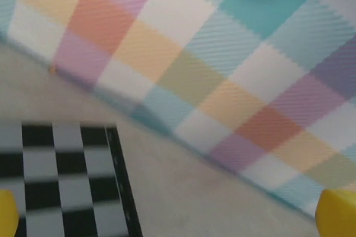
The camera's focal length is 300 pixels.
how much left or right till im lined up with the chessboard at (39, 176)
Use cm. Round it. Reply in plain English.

Roughly 15 cm left for the chessboard at (39, 176).

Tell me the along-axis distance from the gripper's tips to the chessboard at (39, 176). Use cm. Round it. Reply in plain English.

21 cm forward.

